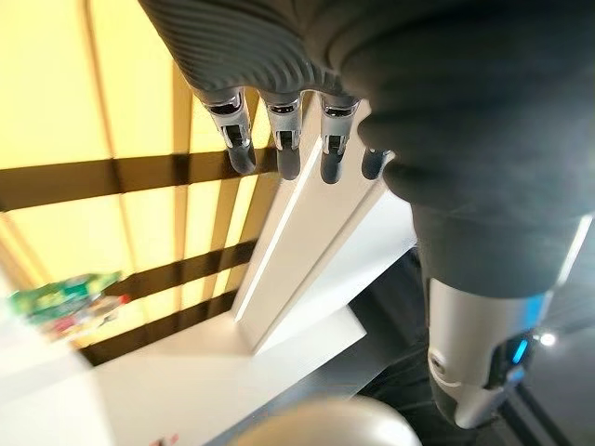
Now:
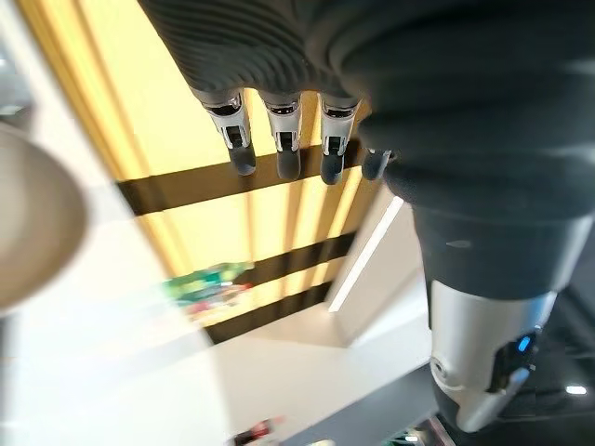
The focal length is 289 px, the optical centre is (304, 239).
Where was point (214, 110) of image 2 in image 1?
on the gripper
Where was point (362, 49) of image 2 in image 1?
on the gripper
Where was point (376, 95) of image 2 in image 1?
on the gripper
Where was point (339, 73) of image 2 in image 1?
on the gripper
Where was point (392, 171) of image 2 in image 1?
on the gripper
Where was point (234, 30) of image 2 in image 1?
on the gripper
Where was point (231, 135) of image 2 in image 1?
on the gripper
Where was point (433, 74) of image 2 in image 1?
on the gripper
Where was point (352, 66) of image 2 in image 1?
on the gripper
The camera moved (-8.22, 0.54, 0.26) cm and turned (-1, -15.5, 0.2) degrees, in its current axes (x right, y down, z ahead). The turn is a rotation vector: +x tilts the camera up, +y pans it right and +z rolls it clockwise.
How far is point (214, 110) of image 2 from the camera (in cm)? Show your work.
Match in image 1: it moves with the camera, so can't triangulate
Depth ≈ 11.6 cm
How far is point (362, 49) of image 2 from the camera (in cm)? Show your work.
Match in image 1: it moves with the camera, so can't triangulate
Depth ≈ 5.7 cm
